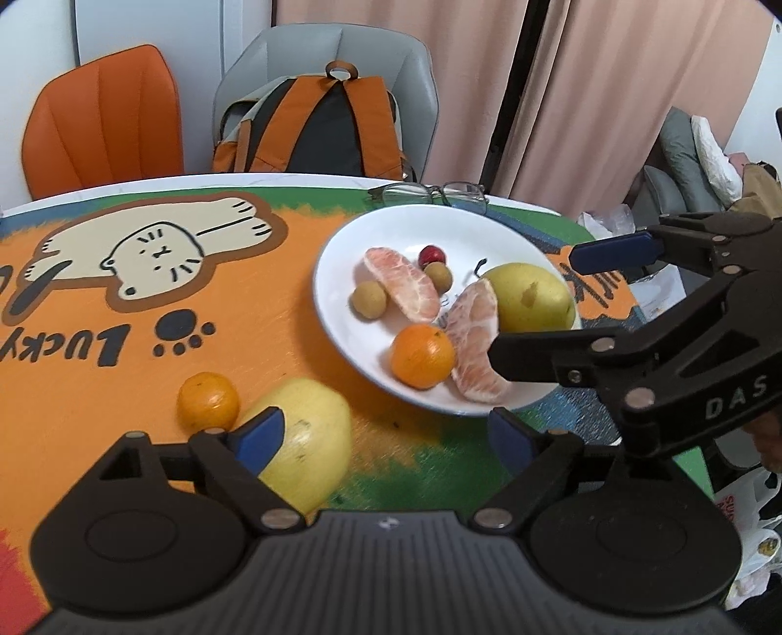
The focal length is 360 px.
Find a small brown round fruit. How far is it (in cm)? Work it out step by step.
Position in the image: (367, 301)
Edges: (356, 286), (383, 313)
Size in the image = √((383 - 356)² + (313 - 286)²) = 38 px
Actual size ≈ 2.7 cm
Distance = focal length × actual size / size in the image = 360 × 2.7 / 38 = 25.6 cm
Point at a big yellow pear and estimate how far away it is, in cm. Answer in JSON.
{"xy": [533, 301], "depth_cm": 23.1}
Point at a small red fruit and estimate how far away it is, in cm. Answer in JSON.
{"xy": [430, 254], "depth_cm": 29.4}
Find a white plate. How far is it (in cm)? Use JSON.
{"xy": [468, 237], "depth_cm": 32.2}
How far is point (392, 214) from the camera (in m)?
0.31
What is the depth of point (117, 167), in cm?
72.1
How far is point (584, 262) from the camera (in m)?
0.19
